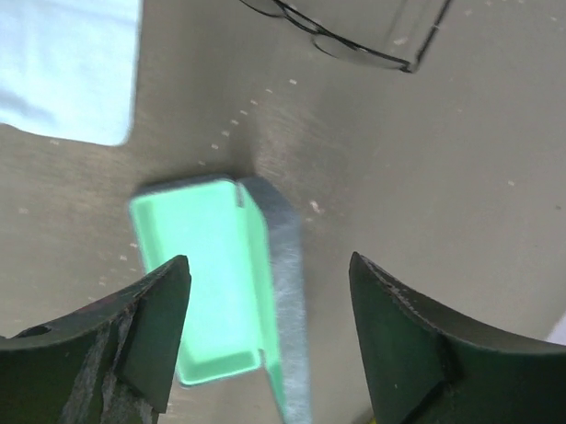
> Along the optical axis, what's the offset from pixel <107, 69> to pixel <515, 98>?
About 7.2 cm further away.
> I want to know how far the green case at <215, 274> is from the camera.
Depth: 26.3 cm.
> Pixel <81, 221> nearer to the lens than pixel <419, 218>? True or false?
True.
> How far back from the lens is pixel <202, 325>?
About 27.7 cm.
> Can you tell how far pixel <550, 177> is from the camera?
I'd estimate 30.8 cm.
